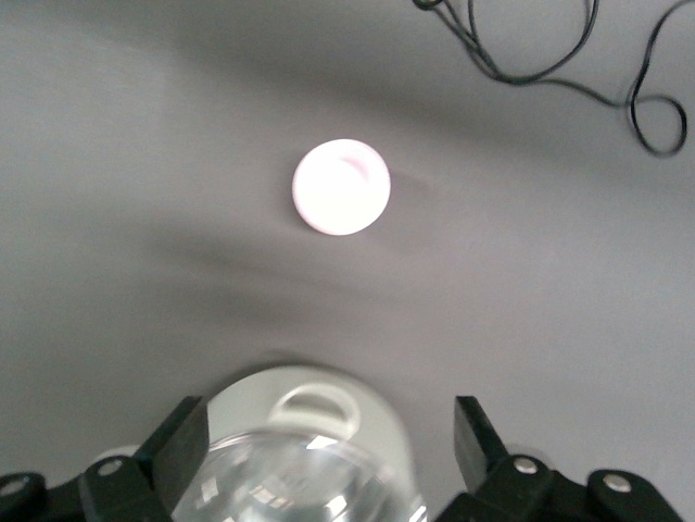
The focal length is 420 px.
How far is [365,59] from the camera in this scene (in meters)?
0.41

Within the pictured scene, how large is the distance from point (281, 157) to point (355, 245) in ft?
0.38

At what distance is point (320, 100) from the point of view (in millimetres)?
414

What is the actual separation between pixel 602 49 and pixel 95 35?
492 mm

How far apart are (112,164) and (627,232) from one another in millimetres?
542

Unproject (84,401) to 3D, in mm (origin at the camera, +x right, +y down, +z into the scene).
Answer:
(-303, 158, 474)

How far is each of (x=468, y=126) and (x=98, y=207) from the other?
1.268 feet

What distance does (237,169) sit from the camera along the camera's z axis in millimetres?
425

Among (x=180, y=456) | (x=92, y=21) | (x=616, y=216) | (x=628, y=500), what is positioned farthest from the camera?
(x=616, y=216)

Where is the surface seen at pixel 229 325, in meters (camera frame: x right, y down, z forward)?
(-0.132, 0.069, 0.458)

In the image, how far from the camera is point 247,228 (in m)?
0.44

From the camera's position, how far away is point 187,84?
1.337ft

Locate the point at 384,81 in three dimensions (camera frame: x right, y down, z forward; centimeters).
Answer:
(3.4, -17.8, 41.1)

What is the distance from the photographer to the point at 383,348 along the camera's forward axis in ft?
1.53

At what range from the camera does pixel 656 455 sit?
504mm

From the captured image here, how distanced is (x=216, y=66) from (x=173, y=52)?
0.04 metres

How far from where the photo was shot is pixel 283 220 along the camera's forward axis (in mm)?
436

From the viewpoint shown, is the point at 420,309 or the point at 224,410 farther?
the point at 420,309

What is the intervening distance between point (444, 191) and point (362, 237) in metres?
0.10

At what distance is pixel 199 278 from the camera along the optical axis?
447 millimetres

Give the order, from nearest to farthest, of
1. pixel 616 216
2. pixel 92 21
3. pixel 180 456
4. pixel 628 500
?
pixel 628 500, pixel 180 456, pixel 92 21, pixel 616 216

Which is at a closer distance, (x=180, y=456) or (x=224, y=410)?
(x=180, y=456)
